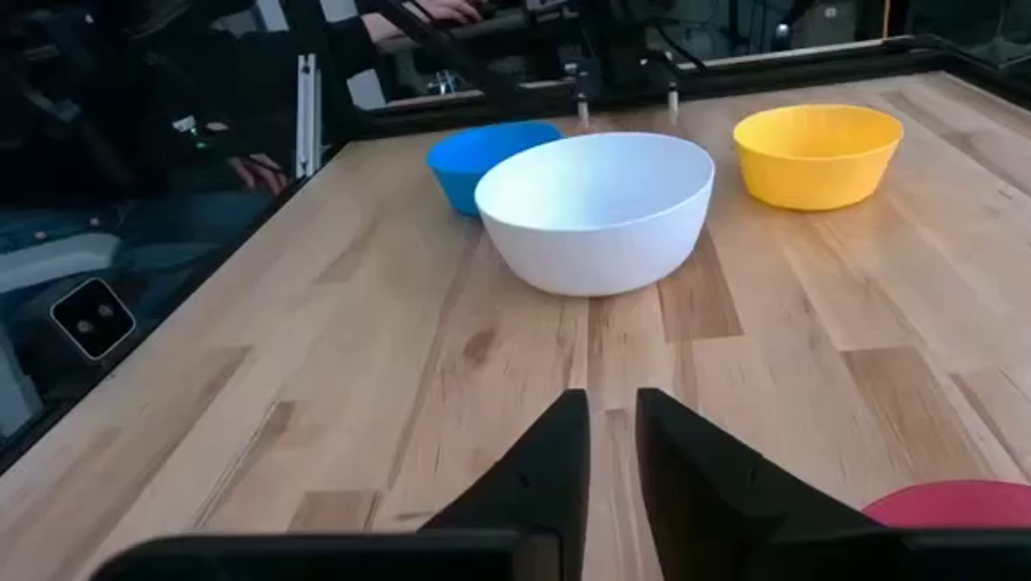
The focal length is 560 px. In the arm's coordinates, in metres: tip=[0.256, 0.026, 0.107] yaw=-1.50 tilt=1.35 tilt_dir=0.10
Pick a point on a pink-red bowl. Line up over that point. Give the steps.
Pink-red bowl: pixel (988, 509)
Spot straight below the gripper: below the picture
Error right in the picture ~ 0.107 m
Error up in the picture ~ 0.025 m
Picture right, in the arm's axes = (cos(yaw), sin(yaw)) = (cos(-1.50), sin(-1.50)) = (0.071, -0.997)
Picture up, in the arm's axes = (-sin(yaw), cos(yaw)) = (0.997, 0.071)
Move = error right * picture right + error up * picture up = 0.107 * (0.071, -0.997) + 0.025 * (0.997, 0.071) = (0.033, -0.105) m
Goal = tip + move = (0.256, 0.026) + (0.033, -0.105) = (0.289, -0.079) m
Length of the move = sqrt(0.033**2 + (-0.105)**2) = 0.110 m
Lined up already (within 0.02 m)? 0.110 >= 0.02, so no
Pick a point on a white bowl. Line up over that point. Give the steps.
White bowl: pixel (596, 207)
Spot straight below the gripper: below the picture
Error right in the picture ~ 0.003 m
Error up in the picture ~ 0.326 m
Picture right, in the arm's axes = (cos(yaw), sin(yaw)) = (cos(-1.50), sin(-1.50)) = (0.071, -0.997)
Picture up, in the arm's axes = (-sin(yaw), cos(yaw)) = (0.997, 0.071)
Move = error right * picture right + error up * picture up = 0.003 * (0.071, -0.997) + 0.326 * (0.997, 0.071) = (0.325, 0.020) m
Goal = tip + move = (0.256, 0.026) + (0.325, 0.020) = (0.581, 0.046) m
Length of the move = sqrt(0.325**2 + 0.020**2) = 0.326 m
Lined up already (within 0.02 m)? 0.326 >= 0.02, so no
